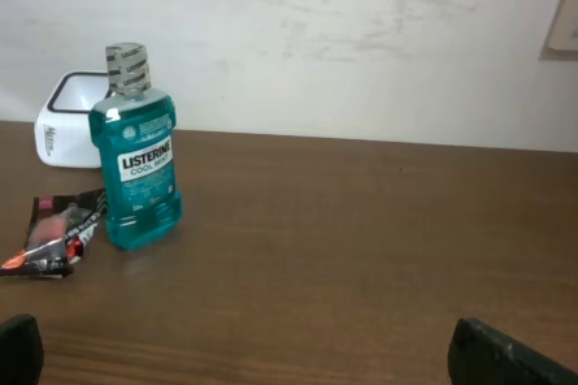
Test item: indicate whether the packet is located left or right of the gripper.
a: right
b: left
b
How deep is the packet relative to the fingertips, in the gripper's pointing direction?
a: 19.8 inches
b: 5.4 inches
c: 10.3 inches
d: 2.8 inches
c
